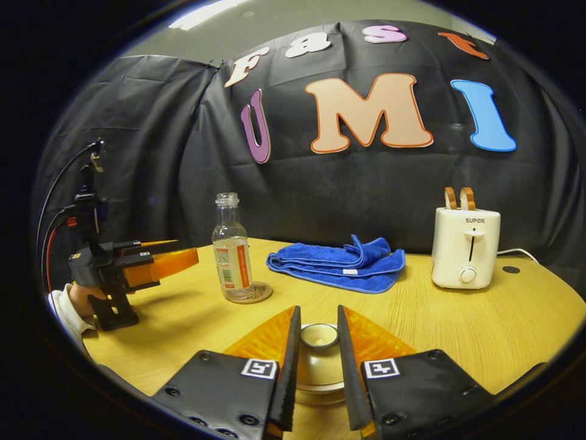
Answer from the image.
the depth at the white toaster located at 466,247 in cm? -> 23.6 centimeters
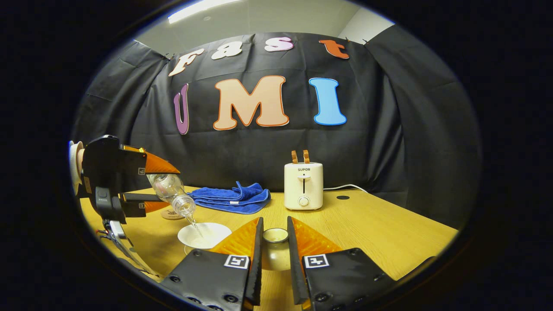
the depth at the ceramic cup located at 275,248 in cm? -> 9.9 centimeters
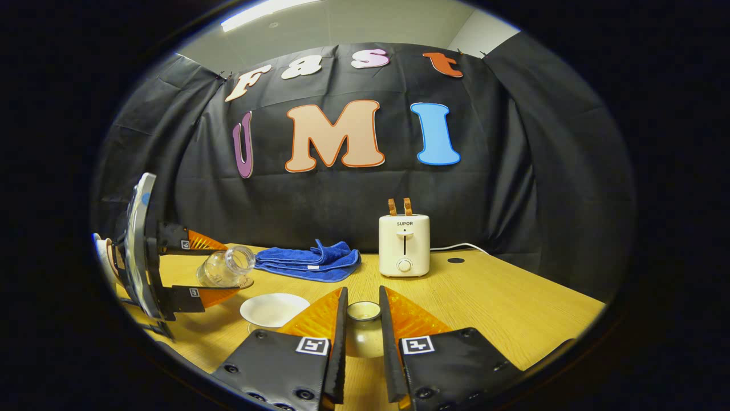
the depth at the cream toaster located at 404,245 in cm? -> 41.3 centimeters
